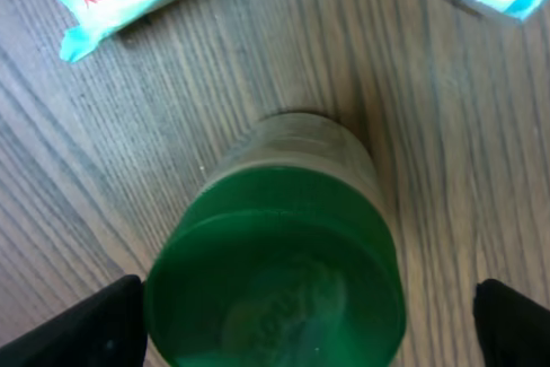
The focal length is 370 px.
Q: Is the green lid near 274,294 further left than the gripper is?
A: Yep.
